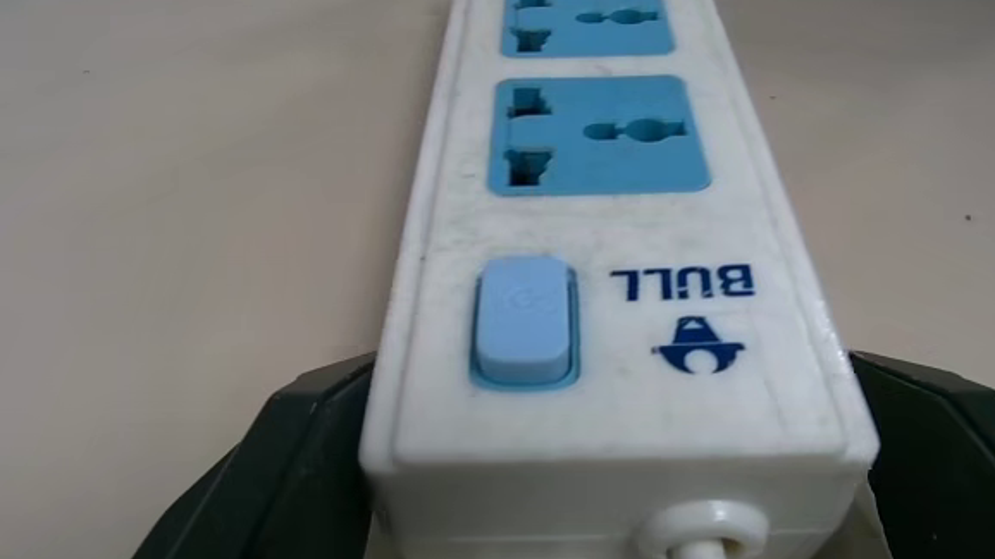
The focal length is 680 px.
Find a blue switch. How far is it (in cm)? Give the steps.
Location: (525, 344)
Edge pixels: (475, 322), (574, 322)
Size in pixels = 574 - 475 = 99 px
Physical size ≈ 1.1 cm
Distance from the camera = focal length * physical size / size in pixels = 680 * 1.1 / 99 = 7.6 cm
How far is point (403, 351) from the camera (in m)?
0.079
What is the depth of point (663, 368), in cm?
7.6
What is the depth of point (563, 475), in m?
0.072
